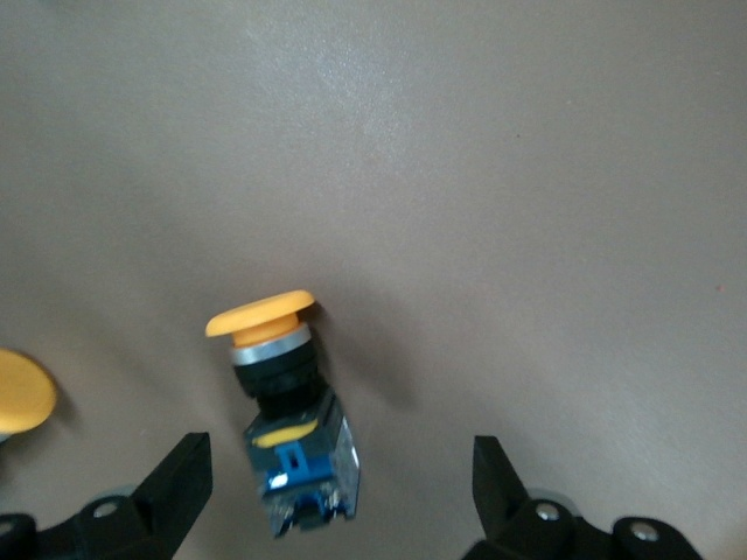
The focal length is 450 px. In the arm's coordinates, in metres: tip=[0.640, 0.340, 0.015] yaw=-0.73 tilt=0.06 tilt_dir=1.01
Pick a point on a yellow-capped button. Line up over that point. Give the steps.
Yellow-capped button: at (286, 408)
Spot straight below the gripper: (346, 446)
Error right in the image ≈ -0.020 m
Error up in the image ≈ 0.017 m
Image right, in the arm's axes = (cos(yaw), sin(yaw)) = (cos(-0.73), sin(-0.73)) = (0.745, -0.667)
Image up, in the arm's axes = (-sin(yaw), cos(yaw)) = (0.667, 0.745)
Move = error right × image right + error up × image up = -0.020 × (0.745, -0.667) + 0.017 × (0.667, 0.745) = (-0.004, 0.026) m
New position = tip + move = (0.640, 0.340) + (-0.004, 0.026) = (0.636, 0.366) m
Length of the move = √((-0.004)² + 0.026²) = 0.026 m
Lined up already (within 0.02 m)? 0.026 ≥ 0.02, so no
